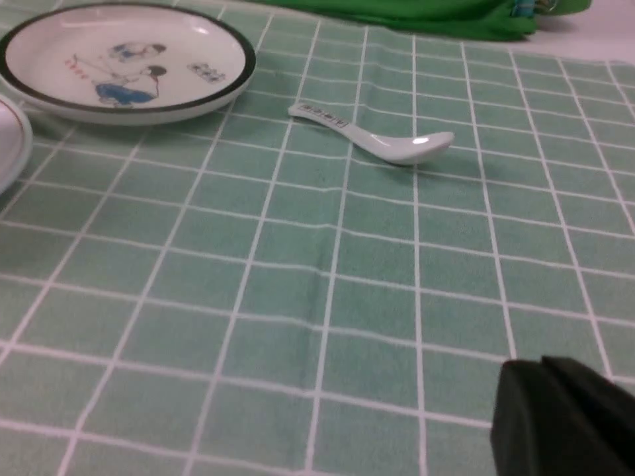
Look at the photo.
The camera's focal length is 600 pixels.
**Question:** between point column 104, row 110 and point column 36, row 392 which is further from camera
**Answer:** Point column 104, row 110.

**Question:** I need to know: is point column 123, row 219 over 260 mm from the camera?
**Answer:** Yes.

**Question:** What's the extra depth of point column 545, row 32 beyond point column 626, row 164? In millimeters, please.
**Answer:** 186 mm.

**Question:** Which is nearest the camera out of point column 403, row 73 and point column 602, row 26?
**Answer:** Point column 403, row 73.

